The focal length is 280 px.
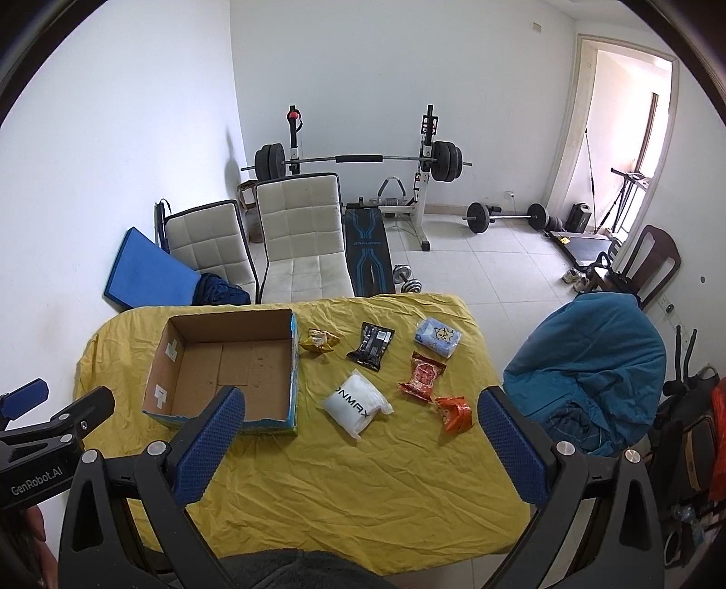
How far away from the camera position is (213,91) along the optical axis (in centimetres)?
122.8

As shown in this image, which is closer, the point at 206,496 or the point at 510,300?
the point at 206,496

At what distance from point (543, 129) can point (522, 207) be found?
917 millimetres

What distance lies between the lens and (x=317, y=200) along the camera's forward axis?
122.6cm

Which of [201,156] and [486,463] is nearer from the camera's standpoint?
[486,463]

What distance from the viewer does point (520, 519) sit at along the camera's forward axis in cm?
37.5

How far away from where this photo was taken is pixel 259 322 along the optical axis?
0.620m

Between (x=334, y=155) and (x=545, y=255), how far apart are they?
209.8 cm

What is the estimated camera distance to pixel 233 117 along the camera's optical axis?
64.68 inches

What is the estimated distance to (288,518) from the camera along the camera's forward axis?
40.3cm

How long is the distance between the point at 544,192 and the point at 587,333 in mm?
2417

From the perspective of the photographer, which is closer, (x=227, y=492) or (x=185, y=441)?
(x=185, y=441)

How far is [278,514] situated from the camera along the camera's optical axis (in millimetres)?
405

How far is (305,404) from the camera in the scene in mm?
571

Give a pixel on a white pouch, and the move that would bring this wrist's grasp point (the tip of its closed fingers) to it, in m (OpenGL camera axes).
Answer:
[356,403], offset (-0.011, -0.153, -0.397)

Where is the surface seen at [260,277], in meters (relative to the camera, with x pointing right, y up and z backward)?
(-0.516, 0.153, -1.357)

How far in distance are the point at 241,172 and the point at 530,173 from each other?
106.61 inches

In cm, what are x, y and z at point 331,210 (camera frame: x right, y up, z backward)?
(-14.2, 46.4, -126.7)
